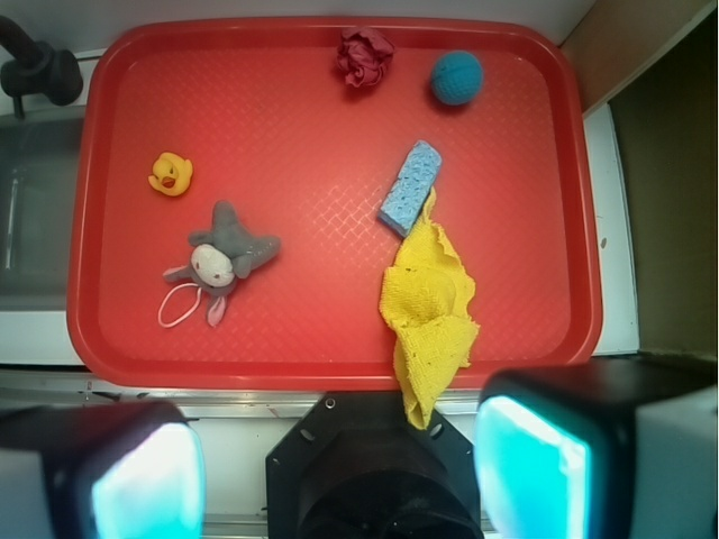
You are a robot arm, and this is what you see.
**Question:** quick q: the duck near (170, 173) under 10 cm from the cam?
**Answer:** no

**Question:** Between the point at (98, 391) and the duck near (170, 173), what's the distance (cm)?
**Answer:** Looks like 18.2 cm.

**Question:** How much distance lies between the point at (78, 188) and the point at (433, 363), point to point (cm)?
**Answer:** Close to 29.8 cm.

**Question:** How far away does the point at (98, 391) sit from the point where this was shot (cm)?
**Answer:** Looks like 28.4 cm.

